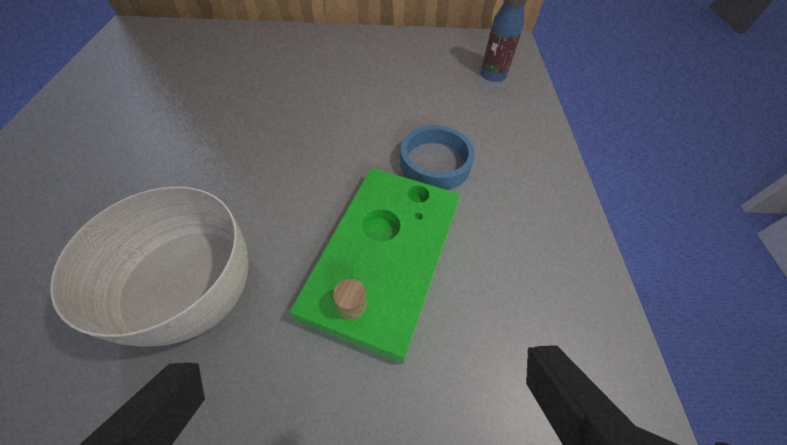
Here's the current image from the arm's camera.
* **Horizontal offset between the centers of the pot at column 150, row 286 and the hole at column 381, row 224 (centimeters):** 20
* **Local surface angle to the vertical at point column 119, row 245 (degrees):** 11
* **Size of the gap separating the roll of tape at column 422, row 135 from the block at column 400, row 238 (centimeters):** 1
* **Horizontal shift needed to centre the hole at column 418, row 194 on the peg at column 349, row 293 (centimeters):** 15
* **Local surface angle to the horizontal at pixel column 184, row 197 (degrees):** 88
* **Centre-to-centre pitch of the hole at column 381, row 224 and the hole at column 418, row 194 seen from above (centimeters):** 6
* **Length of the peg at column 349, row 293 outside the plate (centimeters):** 3
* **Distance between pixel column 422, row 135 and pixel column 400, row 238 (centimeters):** 17
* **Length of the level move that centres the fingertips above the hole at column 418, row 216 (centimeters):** 19
